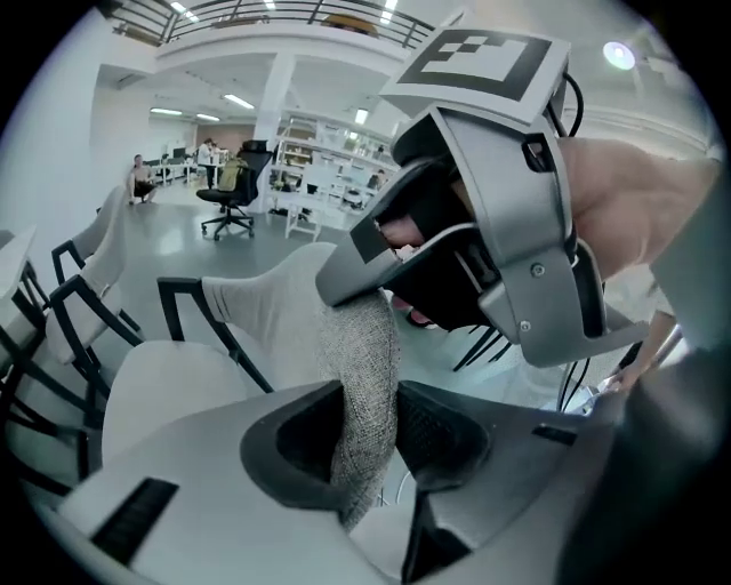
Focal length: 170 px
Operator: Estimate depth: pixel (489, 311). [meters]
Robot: 0.085 meters from the camera.
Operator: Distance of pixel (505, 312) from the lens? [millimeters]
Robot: About 80 millimeters.
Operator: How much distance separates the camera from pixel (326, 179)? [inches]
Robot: About 73.0 inches from the camera.
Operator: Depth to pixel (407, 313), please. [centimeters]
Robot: Looks like 155.1 centimeters.
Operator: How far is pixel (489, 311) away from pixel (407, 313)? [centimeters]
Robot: Approximately 150.9 centimeters.
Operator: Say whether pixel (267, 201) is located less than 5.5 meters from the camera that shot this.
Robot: Yes.
